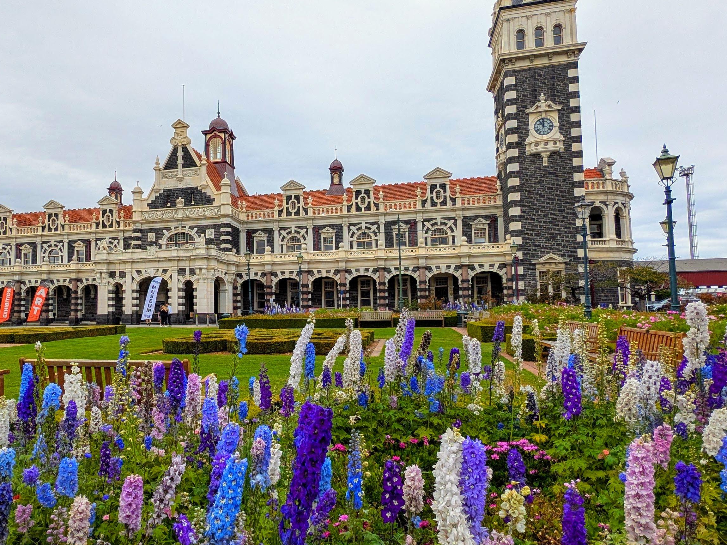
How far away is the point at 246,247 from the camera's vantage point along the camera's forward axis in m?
39.7

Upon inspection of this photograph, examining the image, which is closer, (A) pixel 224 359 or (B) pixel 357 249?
(A) pixel 224 359

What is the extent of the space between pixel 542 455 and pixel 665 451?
1664mm

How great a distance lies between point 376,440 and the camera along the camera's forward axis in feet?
16.5

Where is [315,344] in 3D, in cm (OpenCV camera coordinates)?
(-141, 202, 1422)

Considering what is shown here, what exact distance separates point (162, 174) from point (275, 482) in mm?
39584

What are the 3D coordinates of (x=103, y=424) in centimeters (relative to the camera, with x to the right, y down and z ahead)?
(-238, 139, 432)

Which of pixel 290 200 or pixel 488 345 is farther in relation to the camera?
pixel 290 200

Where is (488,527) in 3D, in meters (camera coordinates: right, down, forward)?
(0.69, 1.46, 3.04)

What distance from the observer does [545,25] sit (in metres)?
34.5

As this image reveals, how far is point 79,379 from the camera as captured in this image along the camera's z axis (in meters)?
4.37

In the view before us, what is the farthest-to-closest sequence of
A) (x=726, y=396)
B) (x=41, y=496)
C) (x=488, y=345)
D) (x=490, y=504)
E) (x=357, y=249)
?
(x=357, y=249), (x=488, y=345), (x=726, y=396), (x=490, y=504), (x=41, y=496)

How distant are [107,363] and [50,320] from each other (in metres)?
38.7

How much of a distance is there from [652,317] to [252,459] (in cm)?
1244

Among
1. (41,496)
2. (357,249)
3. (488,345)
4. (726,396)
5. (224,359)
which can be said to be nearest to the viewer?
(41,496)

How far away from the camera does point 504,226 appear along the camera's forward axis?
36810 millimetres

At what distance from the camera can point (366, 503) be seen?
382cm

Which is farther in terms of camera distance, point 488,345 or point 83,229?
point 83,229

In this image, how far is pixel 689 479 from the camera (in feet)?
8.49

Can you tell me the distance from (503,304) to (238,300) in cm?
1856

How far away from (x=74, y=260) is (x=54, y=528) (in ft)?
150

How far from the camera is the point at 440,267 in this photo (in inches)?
1408

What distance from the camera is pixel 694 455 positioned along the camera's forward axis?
12.9ft
